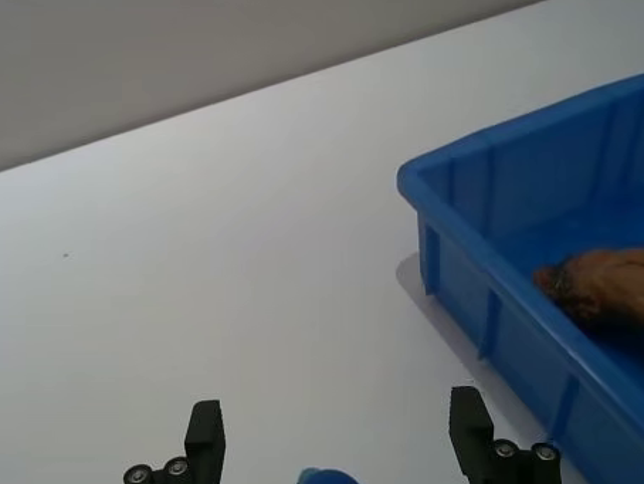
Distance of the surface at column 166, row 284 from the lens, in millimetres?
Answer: Roughly 311 millimetres from the viewpoint.
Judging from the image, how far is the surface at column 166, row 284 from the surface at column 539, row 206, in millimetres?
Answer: My estimate is 205 millimetres.
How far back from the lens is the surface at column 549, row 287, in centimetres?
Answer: Roughly 25.0 centimetres from the viewpoint.
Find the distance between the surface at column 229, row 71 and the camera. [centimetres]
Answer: The depth is 46.6 centimetres.
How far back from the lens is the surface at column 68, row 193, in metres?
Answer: About 0.384 metres from the camera.
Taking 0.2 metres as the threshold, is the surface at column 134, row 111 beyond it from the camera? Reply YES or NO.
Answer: YES
